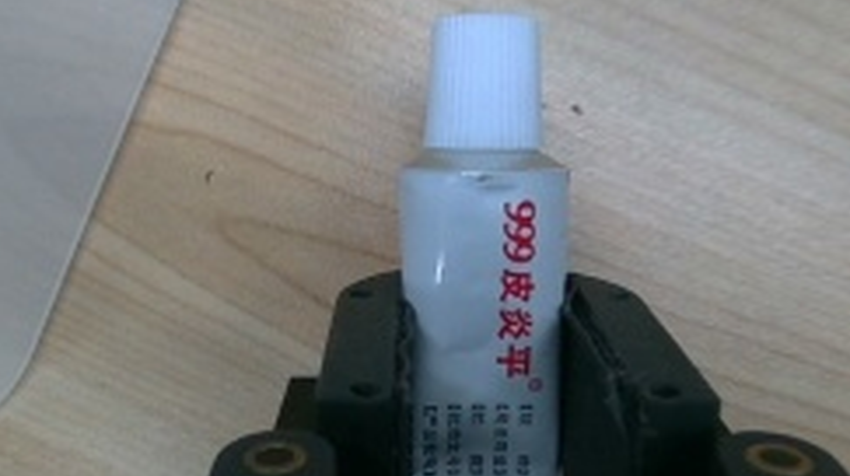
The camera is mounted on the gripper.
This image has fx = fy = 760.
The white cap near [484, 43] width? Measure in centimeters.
1.3

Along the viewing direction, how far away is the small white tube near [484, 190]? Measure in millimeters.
87

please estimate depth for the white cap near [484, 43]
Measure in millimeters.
90

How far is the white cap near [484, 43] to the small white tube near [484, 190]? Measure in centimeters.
1.8

